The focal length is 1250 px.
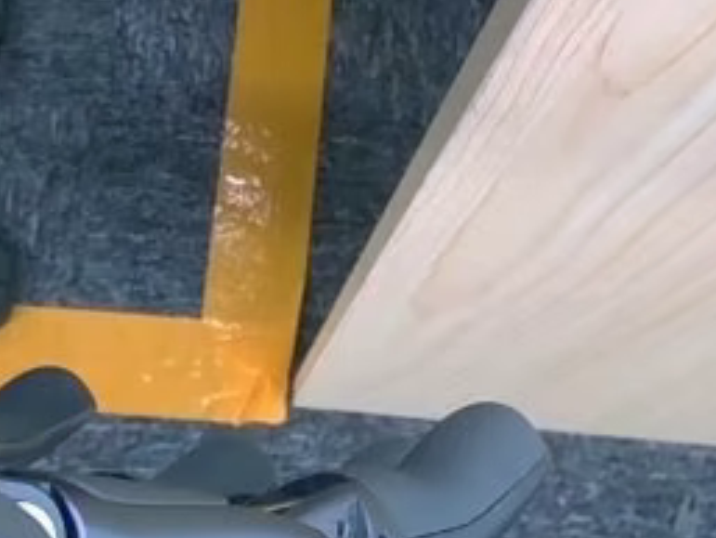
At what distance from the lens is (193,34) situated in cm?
78.8

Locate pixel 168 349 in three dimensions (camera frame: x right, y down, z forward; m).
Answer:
(-0.114, 0.047, 0.745)

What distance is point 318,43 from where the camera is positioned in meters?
0.800

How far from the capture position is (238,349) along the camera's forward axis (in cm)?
75.1

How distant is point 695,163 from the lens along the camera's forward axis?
12.44 inches

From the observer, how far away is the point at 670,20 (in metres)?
0.241

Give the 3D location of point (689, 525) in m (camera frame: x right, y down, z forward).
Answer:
(0.188, 0.145, 0.765)

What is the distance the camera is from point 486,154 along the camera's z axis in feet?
1.030

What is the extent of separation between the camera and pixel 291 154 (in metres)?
0.781

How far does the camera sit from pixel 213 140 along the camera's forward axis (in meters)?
0.775

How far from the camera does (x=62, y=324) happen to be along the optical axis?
73.9cm
